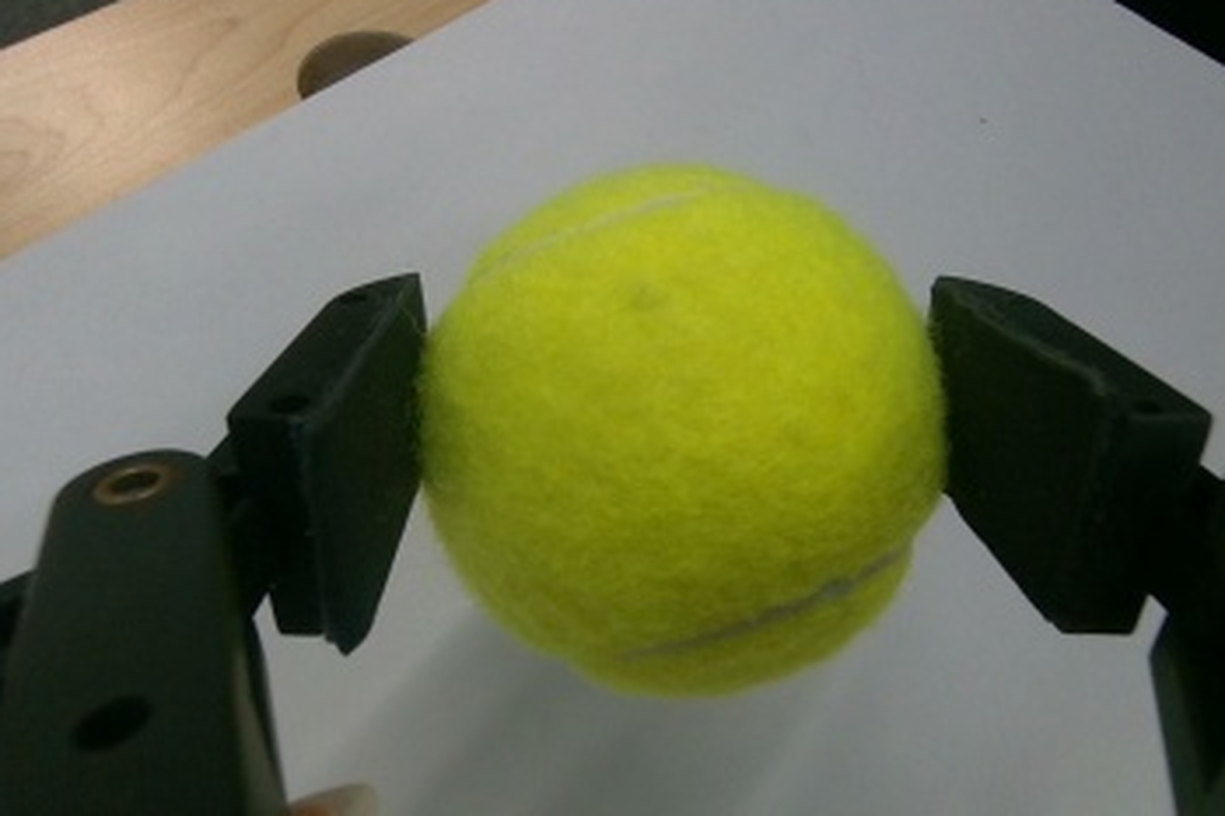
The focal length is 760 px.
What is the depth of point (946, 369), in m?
0.105
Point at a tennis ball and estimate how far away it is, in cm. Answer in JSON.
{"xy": [684, 446], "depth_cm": 8.5}
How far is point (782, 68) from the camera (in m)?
0.269
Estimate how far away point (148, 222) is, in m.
0.202
